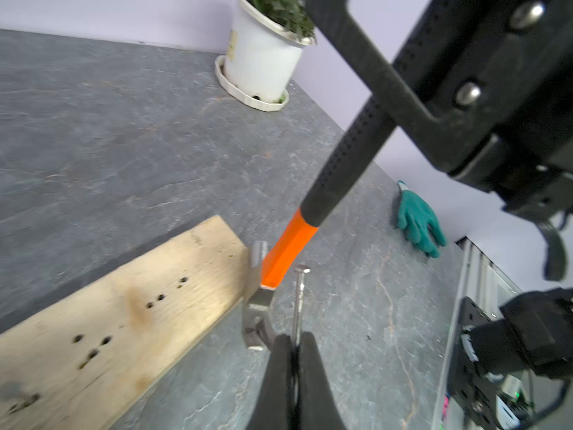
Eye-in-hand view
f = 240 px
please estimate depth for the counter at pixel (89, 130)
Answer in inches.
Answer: 12 inches
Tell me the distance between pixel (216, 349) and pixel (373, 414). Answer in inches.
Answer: 7 inches
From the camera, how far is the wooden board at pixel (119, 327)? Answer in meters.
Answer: 0.17 meters
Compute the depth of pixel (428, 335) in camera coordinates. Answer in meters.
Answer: 0.36 meters
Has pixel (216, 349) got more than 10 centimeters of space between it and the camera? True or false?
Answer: true
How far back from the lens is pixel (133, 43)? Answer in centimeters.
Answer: 44 centimeters
